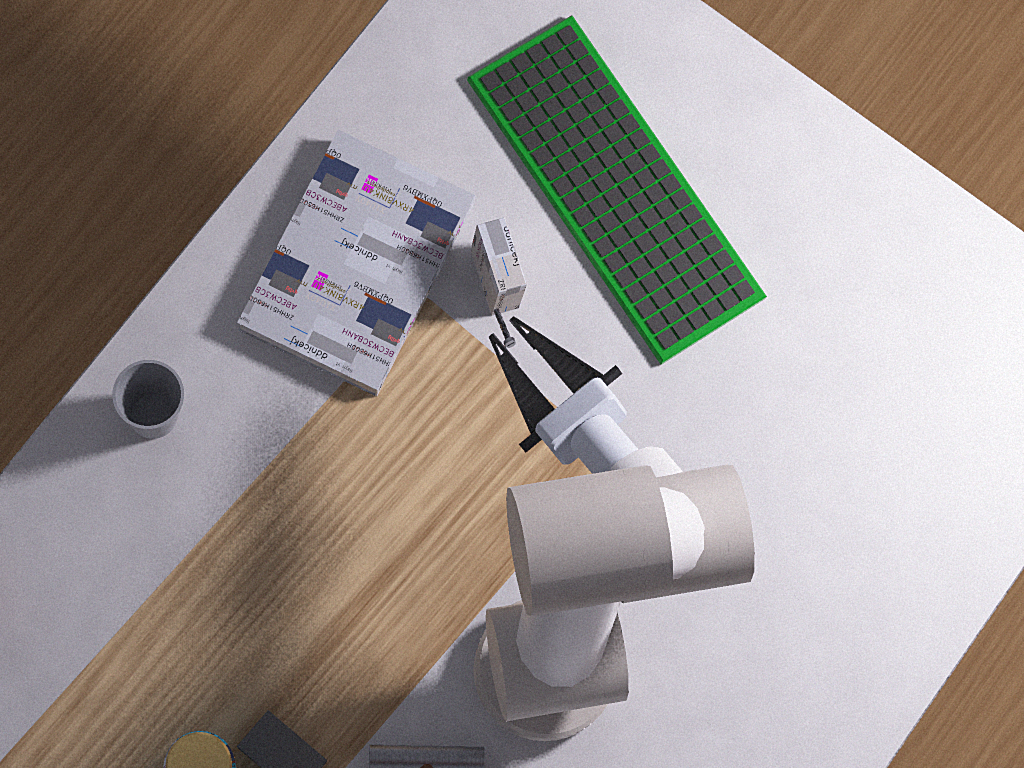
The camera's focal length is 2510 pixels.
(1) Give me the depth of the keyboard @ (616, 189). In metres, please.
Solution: 2.56
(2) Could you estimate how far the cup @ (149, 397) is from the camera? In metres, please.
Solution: 2.49
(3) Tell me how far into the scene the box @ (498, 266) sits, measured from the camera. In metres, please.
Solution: 2.46
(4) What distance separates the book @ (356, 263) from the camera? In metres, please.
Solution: 2.51
